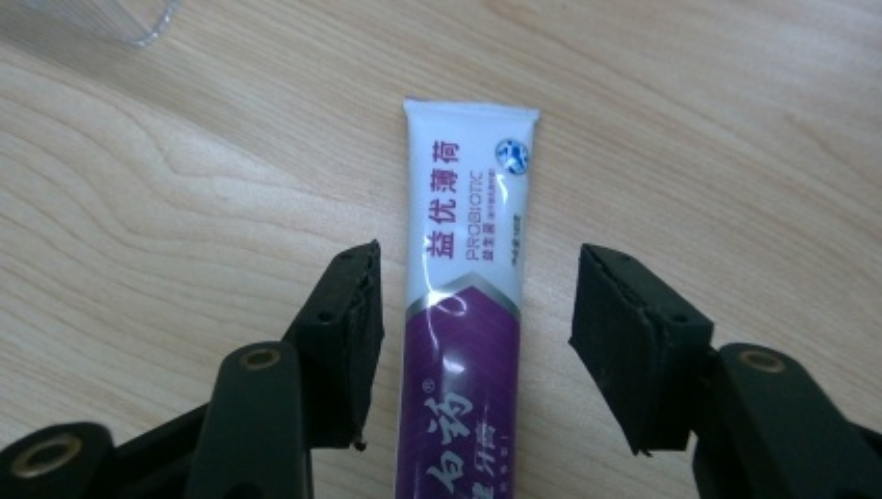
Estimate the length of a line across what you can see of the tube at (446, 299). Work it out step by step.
True size: about 3.4 cm
Endpoints: (406, 299), (520, 301)
Size in pixels = sqrt((520 - 406)^2 + (301 - 299)^2) = 114 px
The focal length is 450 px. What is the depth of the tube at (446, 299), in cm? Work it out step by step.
Distance = focal length * true size / size in pixels = 450 * 3.4 / 114 = 13.4 cm
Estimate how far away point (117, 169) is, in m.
0.16
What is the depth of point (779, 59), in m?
0.17
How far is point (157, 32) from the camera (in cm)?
16.6
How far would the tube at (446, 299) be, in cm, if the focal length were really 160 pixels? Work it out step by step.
Distance = focal length * true size / size in pixels = 160 * 3.4 / 114 = 4.8 cm
